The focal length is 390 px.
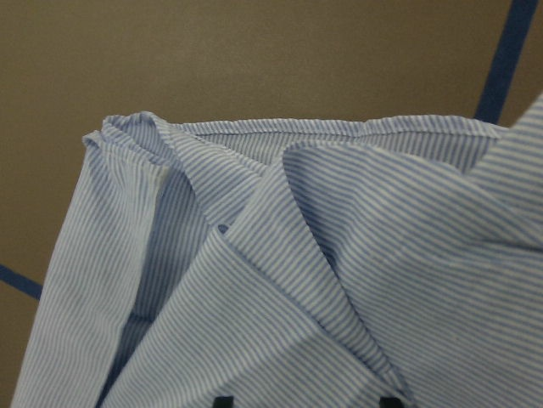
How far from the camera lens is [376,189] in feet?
0.460

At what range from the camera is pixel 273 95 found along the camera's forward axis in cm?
20.4

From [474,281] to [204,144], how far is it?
125 millimetres

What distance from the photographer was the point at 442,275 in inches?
4.90

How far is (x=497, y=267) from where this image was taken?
0.383 feet

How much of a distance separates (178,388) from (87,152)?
0.400 feet

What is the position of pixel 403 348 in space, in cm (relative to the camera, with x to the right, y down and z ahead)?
(4.8, 5.4, 14.5)

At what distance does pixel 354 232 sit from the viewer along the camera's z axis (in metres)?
0.149

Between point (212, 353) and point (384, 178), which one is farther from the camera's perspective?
point (212, 353)

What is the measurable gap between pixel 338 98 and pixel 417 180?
82 mm

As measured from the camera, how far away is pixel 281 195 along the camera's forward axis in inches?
6.08

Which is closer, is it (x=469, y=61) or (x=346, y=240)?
(x=346, y=240)

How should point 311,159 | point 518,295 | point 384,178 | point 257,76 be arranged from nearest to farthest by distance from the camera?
point 518,295 → point 384,178 → point 311,159 → point 257,76

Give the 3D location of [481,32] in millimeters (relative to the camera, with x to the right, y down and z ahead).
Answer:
(93, -76, 175)

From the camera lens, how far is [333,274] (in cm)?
15.1

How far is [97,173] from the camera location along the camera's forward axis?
0.195 m

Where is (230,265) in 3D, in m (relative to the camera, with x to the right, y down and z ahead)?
(-0.017, 0.026, 0.161)

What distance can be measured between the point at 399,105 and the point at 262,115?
0.223ft

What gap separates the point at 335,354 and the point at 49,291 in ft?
0.478

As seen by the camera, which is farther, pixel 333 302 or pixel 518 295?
pixel 333 302

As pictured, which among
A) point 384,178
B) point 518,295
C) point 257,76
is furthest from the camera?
point 257,76

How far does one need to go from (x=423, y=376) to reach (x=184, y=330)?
9.8 cm

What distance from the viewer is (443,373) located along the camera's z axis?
139mm
